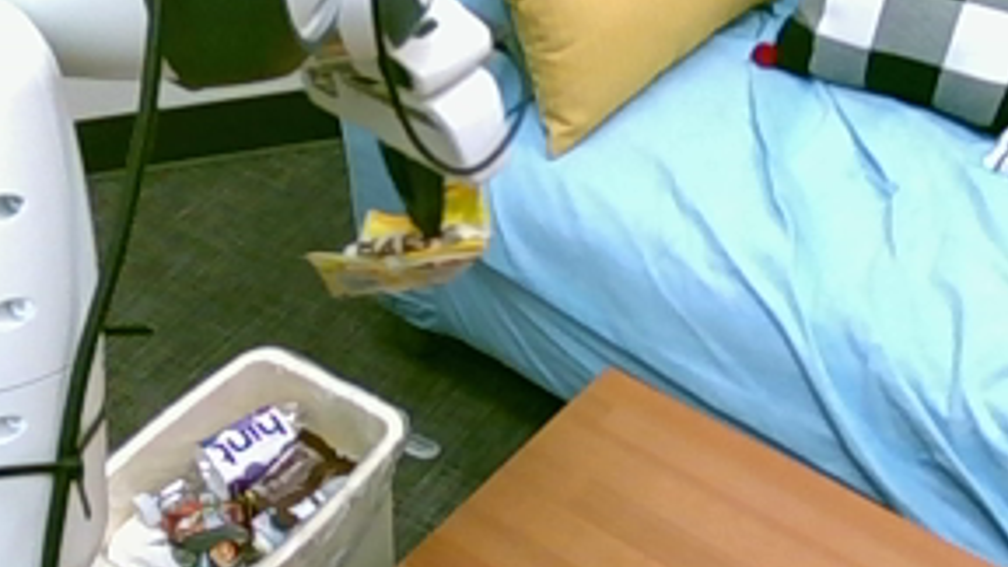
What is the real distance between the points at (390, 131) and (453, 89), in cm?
9.7
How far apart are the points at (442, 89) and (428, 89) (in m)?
0.014
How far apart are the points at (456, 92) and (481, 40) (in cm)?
3.8
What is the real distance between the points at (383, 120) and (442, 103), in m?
0.099
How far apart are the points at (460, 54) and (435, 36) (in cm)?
2.1
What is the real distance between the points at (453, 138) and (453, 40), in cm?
6.3
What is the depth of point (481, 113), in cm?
91.8
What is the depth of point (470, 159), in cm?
92.8
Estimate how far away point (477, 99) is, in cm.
91.4
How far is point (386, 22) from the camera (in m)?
0.795
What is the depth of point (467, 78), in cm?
91.2
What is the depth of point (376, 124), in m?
1.002
